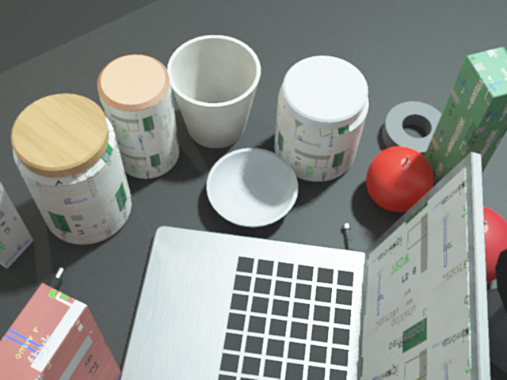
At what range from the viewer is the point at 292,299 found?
0.627 metres

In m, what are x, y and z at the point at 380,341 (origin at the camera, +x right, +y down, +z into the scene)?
(0.105, 0.125, 0.561)

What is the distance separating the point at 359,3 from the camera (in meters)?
0.844

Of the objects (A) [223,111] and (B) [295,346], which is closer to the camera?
(B) [295,346]

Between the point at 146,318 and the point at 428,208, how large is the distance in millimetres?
267

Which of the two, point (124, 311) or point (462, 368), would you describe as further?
point (124, 311)

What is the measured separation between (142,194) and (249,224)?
12.1 centimetres

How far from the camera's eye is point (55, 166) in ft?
1.807

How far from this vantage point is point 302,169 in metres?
0.687

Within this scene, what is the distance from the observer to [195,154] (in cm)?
72.2

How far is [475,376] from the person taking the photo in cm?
41.4

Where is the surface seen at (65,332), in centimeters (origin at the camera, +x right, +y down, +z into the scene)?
(-12.4, 9.4, 44.8)

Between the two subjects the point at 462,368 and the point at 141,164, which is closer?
the point at 462,368

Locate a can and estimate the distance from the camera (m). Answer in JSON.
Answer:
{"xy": [140, 114], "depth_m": 0.609}

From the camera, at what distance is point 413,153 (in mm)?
658

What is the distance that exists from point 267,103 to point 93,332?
0.361 meters

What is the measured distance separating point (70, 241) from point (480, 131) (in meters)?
0.391

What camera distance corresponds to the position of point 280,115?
0.656m
